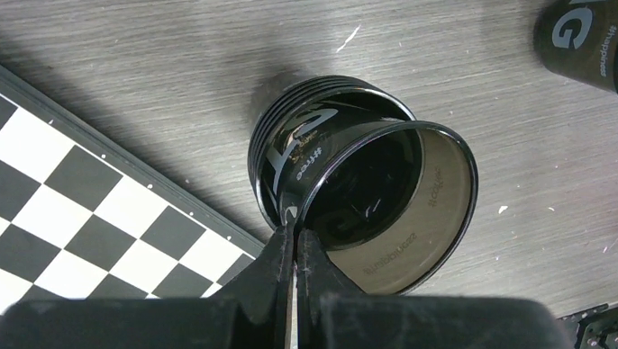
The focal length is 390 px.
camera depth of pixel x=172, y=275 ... 11.7 inches.
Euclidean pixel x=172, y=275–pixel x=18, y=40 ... 7.3 inches.
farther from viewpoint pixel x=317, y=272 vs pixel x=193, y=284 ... Pixel x=193, y=284.
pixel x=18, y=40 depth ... 9.0 inches.
